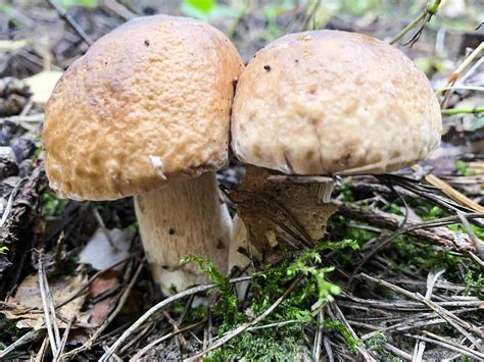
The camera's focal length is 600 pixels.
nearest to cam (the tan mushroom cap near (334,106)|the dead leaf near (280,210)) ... The tan mushroom cap
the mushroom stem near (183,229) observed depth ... 0.251m
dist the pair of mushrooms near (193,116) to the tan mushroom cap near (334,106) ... 0.048m
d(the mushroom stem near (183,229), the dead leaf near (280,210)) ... 0.044m
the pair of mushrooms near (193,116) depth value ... 0.203m
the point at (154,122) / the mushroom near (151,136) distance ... 0.005m
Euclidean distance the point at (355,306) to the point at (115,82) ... 0.119m
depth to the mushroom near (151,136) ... 0.200m
